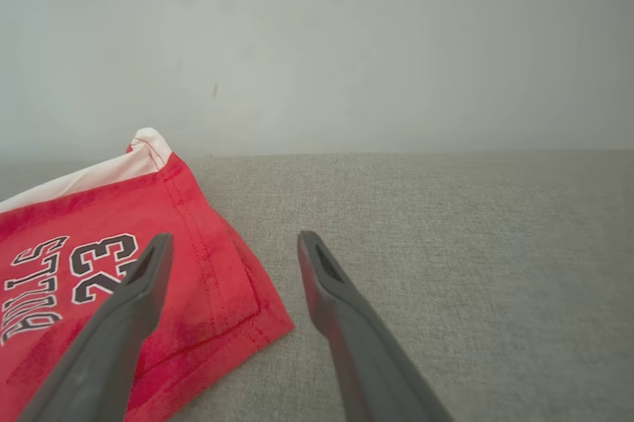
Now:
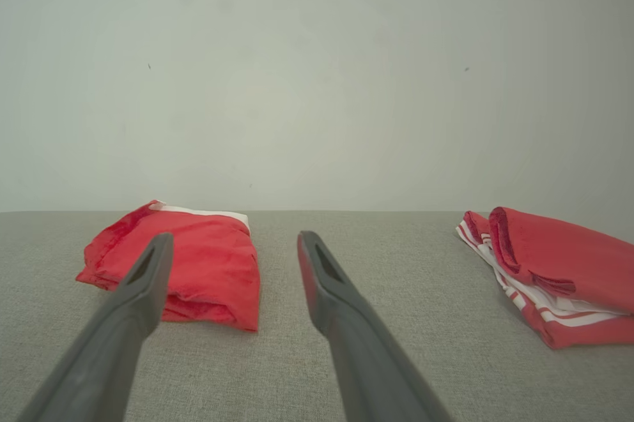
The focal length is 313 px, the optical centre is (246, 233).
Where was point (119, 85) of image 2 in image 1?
out of view
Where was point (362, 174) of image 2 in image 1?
[432, 55]
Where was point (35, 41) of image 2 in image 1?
out of view
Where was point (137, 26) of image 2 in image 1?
out of view
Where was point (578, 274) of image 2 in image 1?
out of view
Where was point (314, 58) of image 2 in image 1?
out of view
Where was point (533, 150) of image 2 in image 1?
out of view
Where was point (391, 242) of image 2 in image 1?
[567, 319]
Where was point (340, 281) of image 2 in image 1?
on the gripper
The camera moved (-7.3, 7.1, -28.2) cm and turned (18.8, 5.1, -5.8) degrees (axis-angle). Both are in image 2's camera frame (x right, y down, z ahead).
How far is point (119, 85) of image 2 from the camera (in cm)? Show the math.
Match in image 1: out of view, so can't triangulate
Estimated depth ≈ 63.8 cm
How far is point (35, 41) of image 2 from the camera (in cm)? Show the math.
Match in image 1: out of view, so can't triangulate
Estimated depth ≈ 63.1 cm
